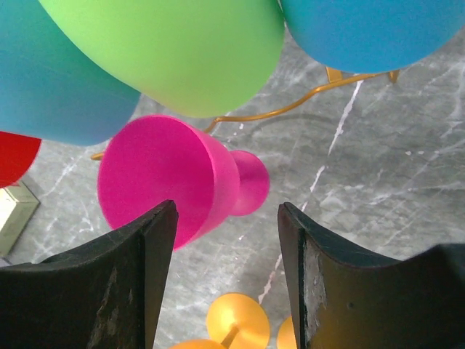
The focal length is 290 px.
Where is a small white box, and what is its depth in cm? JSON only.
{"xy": [18, 203], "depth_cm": 38.8}
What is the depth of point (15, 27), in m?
0.106
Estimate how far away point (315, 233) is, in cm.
9.7
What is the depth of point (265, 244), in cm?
31.5
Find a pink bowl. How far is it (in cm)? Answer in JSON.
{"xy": [160, 159], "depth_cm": 20.4}
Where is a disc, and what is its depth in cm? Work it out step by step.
Position in the image: (235, 310)
Edge pixels: (206, 321), (268, 321)
Size in the image = 268 - 206 = 62 px
Actual size ≈ 7.3 cm
Depth = focal length × actual size / size in the image = 290 × 7.3 / 62 = 34.1 cm
